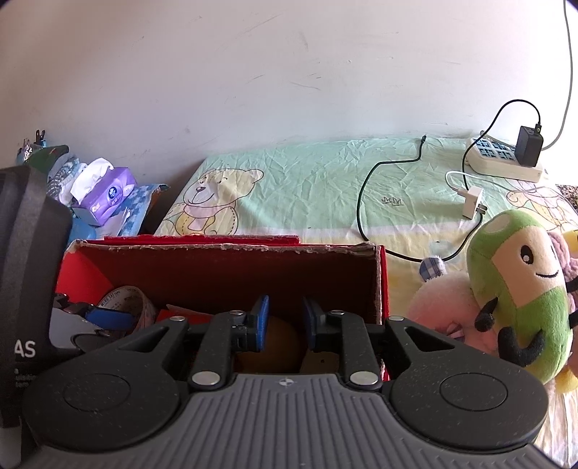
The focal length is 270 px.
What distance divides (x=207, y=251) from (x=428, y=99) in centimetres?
52.4

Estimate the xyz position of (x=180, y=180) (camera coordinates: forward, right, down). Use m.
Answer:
(0.665, -0.281, -0.143)

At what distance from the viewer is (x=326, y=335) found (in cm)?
9.2

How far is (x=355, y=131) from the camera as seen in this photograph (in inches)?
20.84

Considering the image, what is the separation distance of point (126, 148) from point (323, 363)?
70.2cm

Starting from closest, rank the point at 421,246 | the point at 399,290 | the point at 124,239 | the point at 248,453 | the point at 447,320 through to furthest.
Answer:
the point at 248,453 < the point at 447,320 < the point at 124,239 < the point at 399,290 < the point at 421,246

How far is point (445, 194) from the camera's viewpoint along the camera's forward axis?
1.201ft

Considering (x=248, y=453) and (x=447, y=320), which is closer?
(x=248, y=453)

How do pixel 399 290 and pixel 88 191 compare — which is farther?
pixel 88 191

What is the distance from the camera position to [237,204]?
0.43m

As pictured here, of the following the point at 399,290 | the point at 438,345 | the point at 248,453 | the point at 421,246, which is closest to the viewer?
the point at 248,453

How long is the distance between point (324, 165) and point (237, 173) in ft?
0.55

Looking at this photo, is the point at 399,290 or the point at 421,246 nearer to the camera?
the point at 399,290

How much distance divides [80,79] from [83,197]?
0.33 m

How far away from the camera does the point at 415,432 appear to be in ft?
0.12

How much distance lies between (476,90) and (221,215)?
57.4 centimetres

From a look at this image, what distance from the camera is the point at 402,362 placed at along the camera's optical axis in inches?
2.57

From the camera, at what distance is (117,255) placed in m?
0.21

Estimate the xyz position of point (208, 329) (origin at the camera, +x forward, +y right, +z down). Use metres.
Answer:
(0.080, -0.025, 0.030)

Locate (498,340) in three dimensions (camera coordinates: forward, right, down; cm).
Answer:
(10.9, 12.0, 6.0)

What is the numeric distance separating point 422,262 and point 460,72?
1.402 ft

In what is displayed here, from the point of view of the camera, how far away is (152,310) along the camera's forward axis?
0.799 feet

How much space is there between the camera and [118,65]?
17.39 inches
